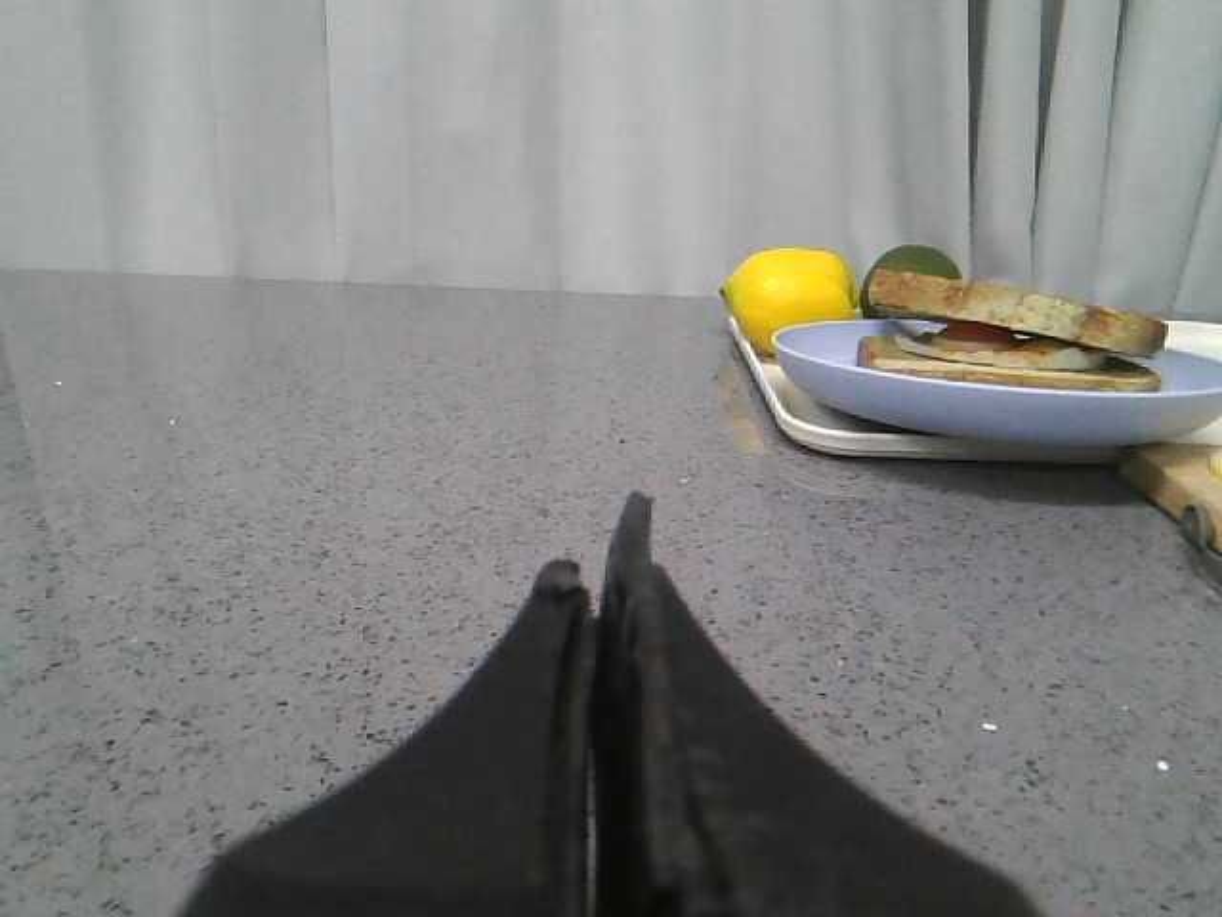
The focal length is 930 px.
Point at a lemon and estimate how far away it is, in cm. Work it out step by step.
Position in the image: (787, 295)
Edge pixels: (736, 319), (847, 264)
Size in the image = sqrt((847 - 736)**2 + (319 - 264)**2) = 124 px
Real size ~ 8.5 cm
Distance from the camera = focal length * real size / size in the image = 930 * 8.5 / 124 = 63.8 cm
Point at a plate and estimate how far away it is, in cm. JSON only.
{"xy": [993, 392], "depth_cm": 39.4}
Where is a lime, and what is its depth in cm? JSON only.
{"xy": [911, 256], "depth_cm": 63.4}
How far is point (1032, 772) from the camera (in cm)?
24.5
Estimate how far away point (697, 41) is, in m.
0.717
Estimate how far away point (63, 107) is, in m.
0.722
